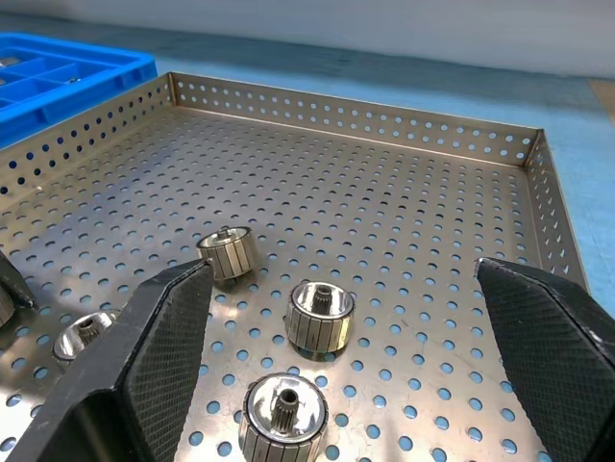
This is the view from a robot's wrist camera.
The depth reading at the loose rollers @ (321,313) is 19.7 cm.
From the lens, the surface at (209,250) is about 22.3 cm away.
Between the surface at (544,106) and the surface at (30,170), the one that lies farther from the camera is the surface at (544,106).
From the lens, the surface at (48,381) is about 19.0 cm away.
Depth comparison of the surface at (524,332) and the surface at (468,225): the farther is the surface at (468,225).
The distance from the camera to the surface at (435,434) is 17.6 cm.
